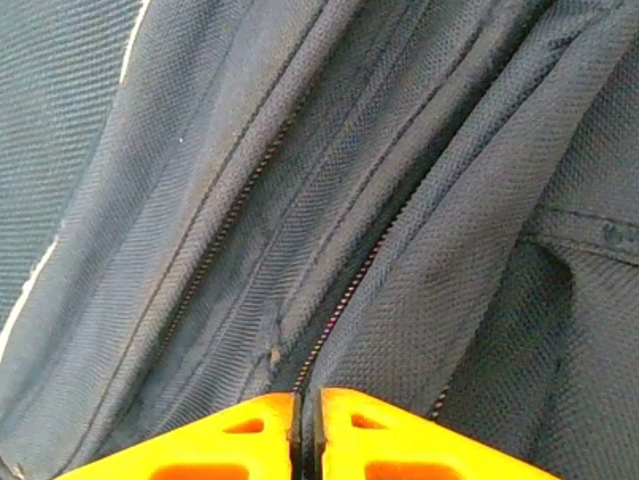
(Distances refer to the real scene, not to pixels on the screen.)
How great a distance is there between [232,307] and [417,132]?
47mm

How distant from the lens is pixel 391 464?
0.073 m

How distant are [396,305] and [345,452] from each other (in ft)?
0.091

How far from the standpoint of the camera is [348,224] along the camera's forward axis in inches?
3.98

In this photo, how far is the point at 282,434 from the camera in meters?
0.078

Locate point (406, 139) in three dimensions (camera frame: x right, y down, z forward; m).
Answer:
(0.014, -0.016, 0.097)

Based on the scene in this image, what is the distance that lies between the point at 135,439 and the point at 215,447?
0.253ft

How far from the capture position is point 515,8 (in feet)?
0.298

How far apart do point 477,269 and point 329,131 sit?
32 millimetres

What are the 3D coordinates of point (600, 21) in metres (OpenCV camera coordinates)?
(0.041, -0.032, 0.088)

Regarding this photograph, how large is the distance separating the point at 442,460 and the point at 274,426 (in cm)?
2.1

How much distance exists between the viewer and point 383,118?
0.098 m

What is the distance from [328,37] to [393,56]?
0.45 inches

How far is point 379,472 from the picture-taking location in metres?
0.073

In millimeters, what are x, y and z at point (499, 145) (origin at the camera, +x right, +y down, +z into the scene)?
(26, -14, 91)

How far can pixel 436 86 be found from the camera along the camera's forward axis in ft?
0.312

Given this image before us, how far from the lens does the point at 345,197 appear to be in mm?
102

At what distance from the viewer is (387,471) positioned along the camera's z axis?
0.242 ft
